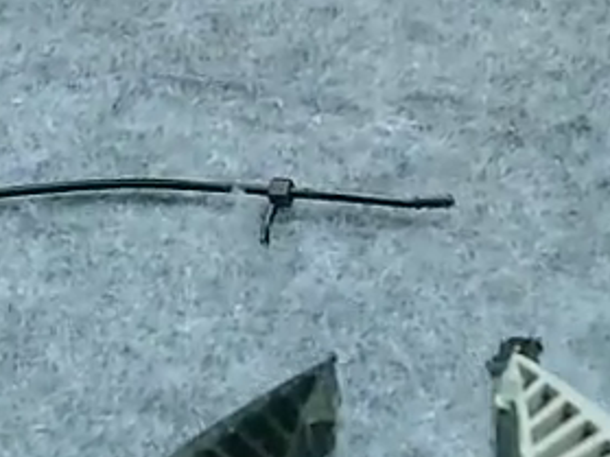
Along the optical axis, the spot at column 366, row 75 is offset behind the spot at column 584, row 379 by 38 mm.
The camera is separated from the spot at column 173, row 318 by 198 mm.
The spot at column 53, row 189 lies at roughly 215 mm from the camera.
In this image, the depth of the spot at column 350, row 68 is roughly 210 mm.
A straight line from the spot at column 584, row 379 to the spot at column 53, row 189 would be 117 mm long.
